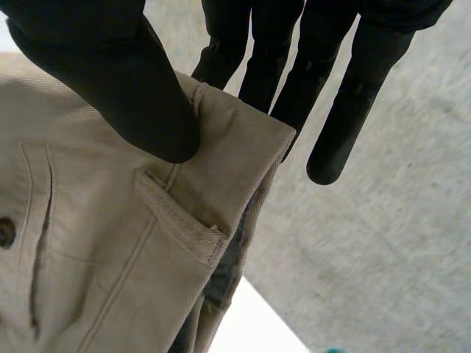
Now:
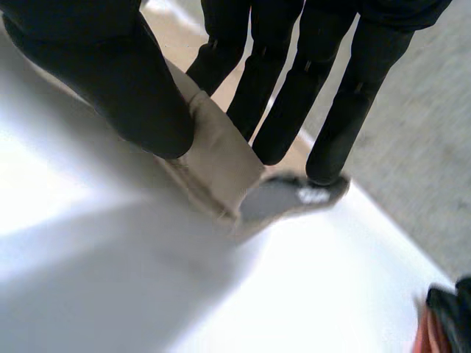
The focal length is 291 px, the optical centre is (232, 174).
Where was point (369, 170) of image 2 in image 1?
[252, 264]
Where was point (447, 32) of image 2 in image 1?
[295, 165]
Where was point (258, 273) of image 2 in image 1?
out of view
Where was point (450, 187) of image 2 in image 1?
[307, 281]
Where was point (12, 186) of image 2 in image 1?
out of view
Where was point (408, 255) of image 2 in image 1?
[275, 341]
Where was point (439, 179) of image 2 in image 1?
[300, 274]
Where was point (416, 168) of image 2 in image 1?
[283, 264]
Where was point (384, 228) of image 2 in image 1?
[258, 318]
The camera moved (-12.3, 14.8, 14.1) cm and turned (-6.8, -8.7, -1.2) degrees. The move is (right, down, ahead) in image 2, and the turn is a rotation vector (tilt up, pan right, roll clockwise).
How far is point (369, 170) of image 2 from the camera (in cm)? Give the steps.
Match in image 1: (252, 264)
Lens distortion: small
With the camera's turn undone = (252, 264) rotated by (6.8, 8.7, 1.2) degrees = (294, 230)
Disparity in x = 294 - 369 = -75 px
Pixels from centre = 294 - 232 = 62 px
Depth = (focal length * move right - pixels from centre * move ahead) / disparity = (291 * (-12.3) - 62 * 14.1) / (-75) = (-3579.3 - 874.2) / (-75) = -4453.5 / (-75) = 59.4 cm
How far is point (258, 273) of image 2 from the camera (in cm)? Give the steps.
Match in image 1: out of view, so can't triangulate
Depth by eye ≈ 21.0 cm
